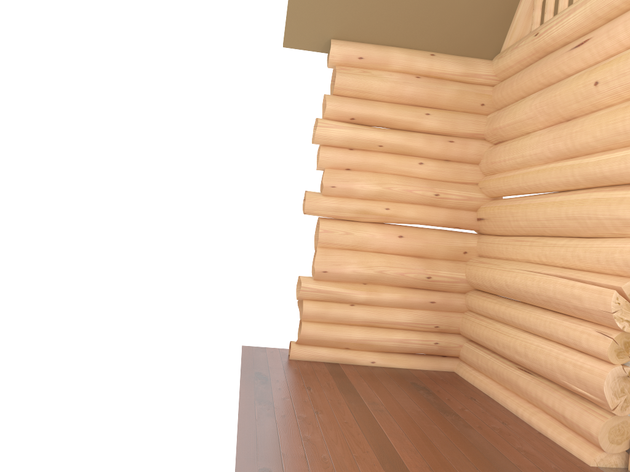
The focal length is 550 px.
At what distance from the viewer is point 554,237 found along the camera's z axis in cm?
595

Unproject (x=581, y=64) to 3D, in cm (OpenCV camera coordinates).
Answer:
(274, -176, 562)

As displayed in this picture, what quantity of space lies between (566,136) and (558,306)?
1.73 meters

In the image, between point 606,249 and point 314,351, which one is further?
point 314,351

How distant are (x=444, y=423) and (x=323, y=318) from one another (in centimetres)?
249

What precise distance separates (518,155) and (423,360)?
121 inches

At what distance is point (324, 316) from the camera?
7.43m

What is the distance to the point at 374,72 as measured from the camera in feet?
24.3

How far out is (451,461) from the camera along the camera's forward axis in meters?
4.44

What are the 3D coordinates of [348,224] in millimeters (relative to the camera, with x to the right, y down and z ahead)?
(464, -166, 7543)

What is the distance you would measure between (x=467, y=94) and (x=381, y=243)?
2.36 metres

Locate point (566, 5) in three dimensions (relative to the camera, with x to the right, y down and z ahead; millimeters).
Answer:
(2892, -2644, 6262)

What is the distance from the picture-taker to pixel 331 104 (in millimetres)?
7273

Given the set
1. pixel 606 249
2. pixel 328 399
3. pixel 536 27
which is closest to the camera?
pixel 606 249

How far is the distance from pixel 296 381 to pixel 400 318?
1.93 meters

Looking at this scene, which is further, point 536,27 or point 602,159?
point 536,27

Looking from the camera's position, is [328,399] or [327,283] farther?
[327,283]

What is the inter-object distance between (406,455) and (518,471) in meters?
0.90

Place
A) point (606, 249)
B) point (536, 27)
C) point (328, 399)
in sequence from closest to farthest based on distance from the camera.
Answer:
point (606, 249) < point (328, 399) < point (536, 27)

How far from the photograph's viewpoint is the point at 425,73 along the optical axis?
7497mm

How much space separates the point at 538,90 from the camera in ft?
21.5

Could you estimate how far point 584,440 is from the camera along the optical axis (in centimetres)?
488

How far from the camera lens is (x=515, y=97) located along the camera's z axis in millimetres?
7023
